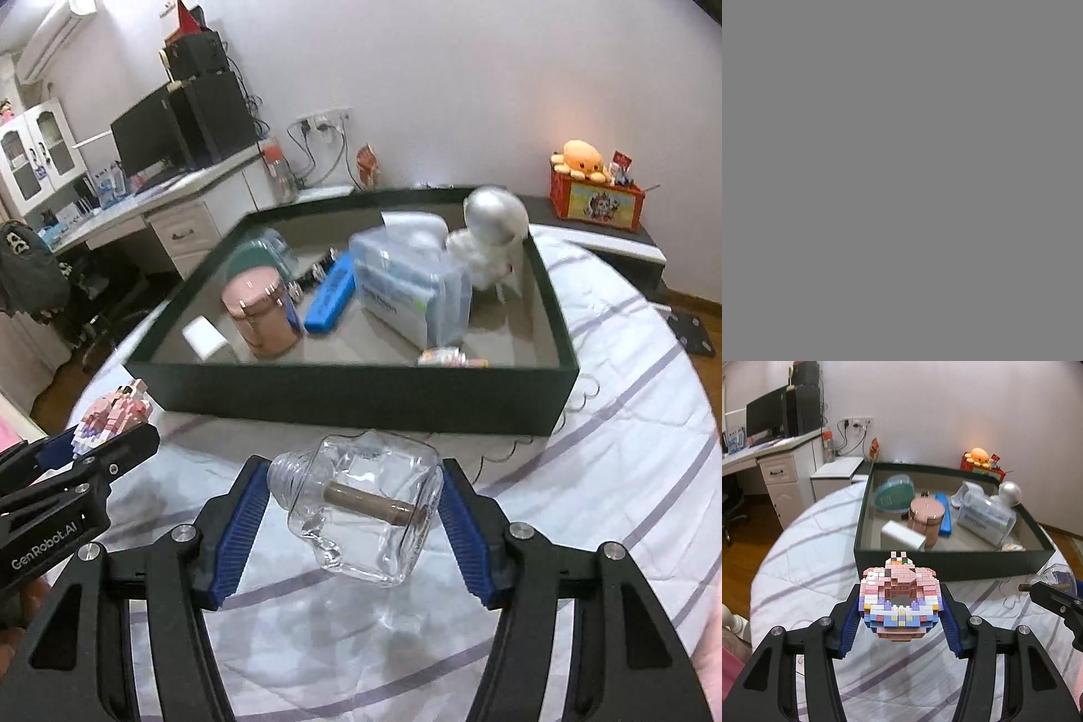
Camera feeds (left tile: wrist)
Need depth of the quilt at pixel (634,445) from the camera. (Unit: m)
0.145 m or so.
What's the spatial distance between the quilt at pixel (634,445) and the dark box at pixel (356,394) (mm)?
They're about 164 mm apart.
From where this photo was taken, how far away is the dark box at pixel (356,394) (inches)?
6.7 in.
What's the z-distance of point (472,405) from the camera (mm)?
It's 159 mm away.
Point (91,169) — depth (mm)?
That's 1466 mm.
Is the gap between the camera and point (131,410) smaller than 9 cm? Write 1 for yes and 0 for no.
0
